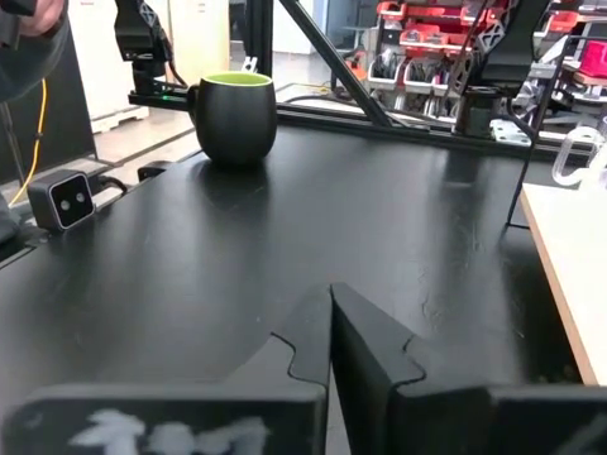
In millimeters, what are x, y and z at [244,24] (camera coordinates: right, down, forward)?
(-95, -326, 660)

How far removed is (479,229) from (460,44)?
5.768 ft

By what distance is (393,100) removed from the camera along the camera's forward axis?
80.33 inches

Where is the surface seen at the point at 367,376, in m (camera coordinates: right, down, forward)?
(0.011, 0.025, 0.069)

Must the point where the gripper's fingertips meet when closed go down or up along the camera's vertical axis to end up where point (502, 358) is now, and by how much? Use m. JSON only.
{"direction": "down", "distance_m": 0.064}

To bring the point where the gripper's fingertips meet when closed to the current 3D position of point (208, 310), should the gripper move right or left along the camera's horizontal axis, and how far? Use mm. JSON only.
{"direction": "left", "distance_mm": 75}

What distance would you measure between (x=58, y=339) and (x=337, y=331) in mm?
246

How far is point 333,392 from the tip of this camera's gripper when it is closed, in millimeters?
148

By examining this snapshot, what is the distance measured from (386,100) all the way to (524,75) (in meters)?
1.551

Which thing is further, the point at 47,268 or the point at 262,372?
the point at 47,268

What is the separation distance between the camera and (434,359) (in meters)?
0.065

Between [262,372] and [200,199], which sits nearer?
[262,372]

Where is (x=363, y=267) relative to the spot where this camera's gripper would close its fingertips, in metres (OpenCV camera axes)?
(0.043, 0.014, 0.238)

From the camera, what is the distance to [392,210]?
437mm

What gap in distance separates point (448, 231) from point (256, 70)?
0.429m

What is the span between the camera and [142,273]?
12.71 inches

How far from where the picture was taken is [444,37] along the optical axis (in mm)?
1917

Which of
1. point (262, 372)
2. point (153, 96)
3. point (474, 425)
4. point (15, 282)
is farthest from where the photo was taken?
point (153, 96)

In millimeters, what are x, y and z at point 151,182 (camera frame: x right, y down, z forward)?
(-174, -51, 465)

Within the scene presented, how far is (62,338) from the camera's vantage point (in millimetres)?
261

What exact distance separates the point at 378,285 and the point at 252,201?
0.575 feet

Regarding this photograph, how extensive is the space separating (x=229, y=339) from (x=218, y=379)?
33mm

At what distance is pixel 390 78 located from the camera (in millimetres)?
1993

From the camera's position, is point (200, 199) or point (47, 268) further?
point (200, 199)

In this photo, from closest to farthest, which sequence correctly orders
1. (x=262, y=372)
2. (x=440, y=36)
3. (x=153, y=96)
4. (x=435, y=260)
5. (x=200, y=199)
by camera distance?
1. (x=262, y=372)
2. (x=435, y=260)
3. (x=200, y=199)
4. (x=153, y=96)
5. (x=440, y=36)

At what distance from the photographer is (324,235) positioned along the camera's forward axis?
15.25 inches

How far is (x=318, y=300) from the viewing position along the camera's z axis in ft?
0.300
